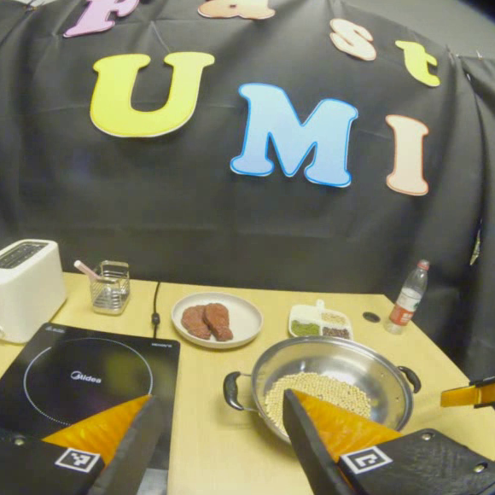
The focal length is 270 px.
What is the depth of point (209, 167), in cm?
68.3
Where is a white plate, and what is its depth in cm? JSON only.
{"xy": [244, 314], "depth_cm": 65.7}
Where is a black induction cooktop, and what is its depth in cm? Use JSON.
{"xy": [81, 369], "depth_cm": 36.4}
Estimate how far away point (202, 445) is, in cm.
31.2
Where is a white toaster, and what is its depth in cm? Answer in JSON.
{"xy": [16, 282], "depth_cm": 40.4}
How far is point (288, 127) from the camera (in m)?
0.642
